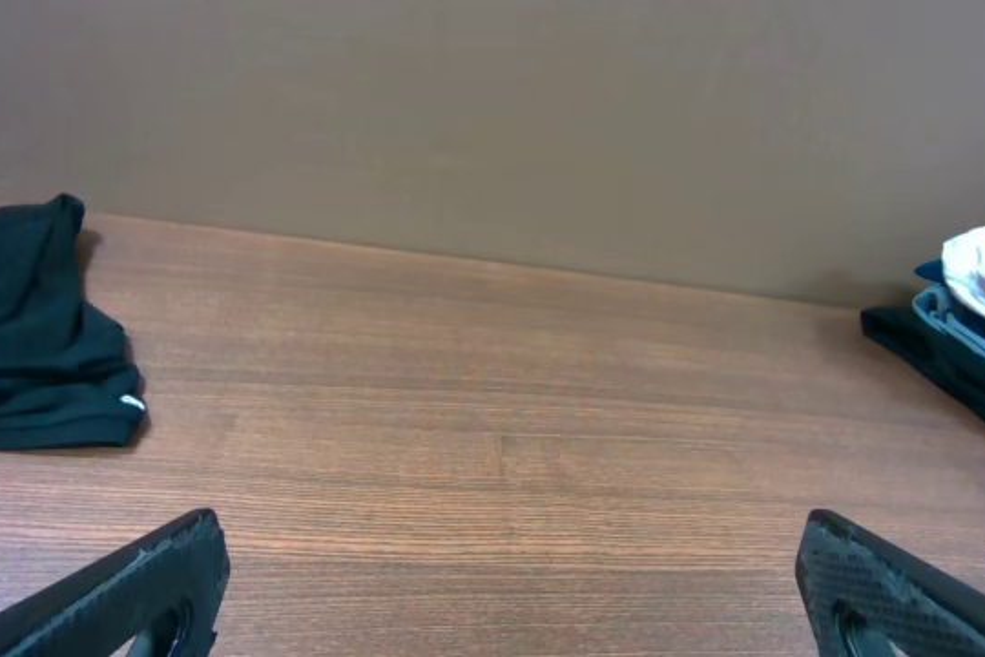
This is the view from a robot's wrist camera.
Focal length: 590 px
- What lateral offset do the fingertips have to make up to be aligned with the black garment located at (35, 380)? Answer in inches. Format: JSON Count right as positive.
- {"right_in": -10.6}
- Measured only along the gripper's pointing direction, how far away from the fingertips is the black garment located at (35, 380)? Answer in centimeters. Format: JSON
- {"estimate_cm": 21.0}
